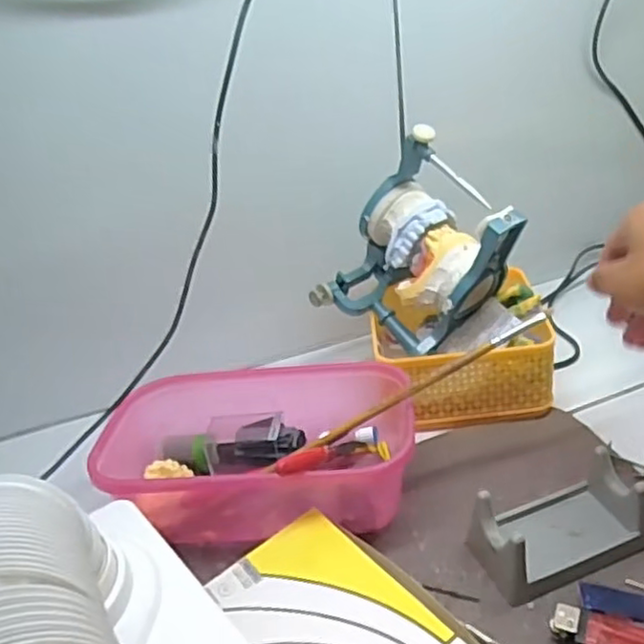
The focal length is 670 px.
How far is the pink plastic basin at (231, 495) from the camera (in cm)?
45.1
